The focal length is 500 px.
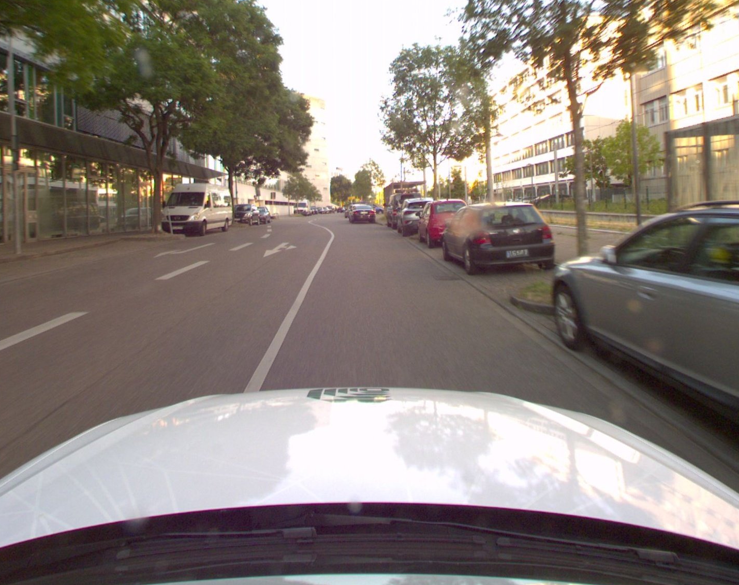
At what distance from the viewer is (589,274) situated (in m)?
4.74

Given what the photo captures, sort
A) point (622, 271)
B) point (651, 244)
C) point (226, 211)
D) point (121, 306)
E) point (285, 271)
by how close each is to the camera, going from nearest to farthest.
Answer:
point (651, 244) → point (622, 271) → point (121, 306) → point (285, 271) → point (226, 211)

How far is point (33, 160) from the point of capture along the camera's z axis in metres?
17.7

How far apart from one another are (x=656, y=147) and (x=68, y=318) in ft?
128

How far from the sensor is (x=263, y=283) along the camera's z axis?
939 cm

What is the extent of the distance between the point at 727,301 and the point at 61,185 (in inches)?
1054

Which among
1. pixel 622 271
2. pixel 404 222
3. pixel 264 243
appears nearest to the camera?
pixel 622 271

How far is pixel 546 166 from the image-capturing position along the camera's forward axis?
7652 centimetres

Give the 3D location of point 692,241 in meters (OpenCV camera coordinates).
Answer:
(2.16, -0.36, 3.51)

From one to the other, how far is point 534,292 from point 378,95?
42.0 feet

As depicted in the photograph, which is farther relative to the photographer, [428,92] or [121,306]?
[428,92]

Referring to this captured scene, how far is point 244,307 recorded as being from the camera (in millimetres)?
7293

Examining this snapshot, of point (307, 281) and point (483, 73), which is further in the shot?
point (307, 281)

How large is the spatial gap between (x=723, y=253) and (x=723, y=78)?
144ft

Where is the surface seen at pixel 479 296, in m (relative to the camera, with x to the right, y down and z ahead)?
(1.73, 0.03, 8.24)

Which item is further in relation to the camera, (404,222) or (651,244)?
(404,222)

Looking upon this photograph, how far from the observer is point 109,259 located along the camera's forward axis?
13808mm

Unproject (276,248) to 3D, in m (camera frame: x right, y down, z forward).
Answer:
(-3.12, -1.45, 16.42)

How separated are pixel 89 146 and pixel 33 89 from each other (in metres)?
2.91

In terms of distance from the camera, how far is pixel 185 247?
55.5 ft

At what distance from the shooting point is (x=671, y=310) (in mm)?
3518

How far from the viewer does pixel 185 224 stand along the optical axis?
879 inches

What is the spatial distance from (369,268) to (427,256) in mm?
3026
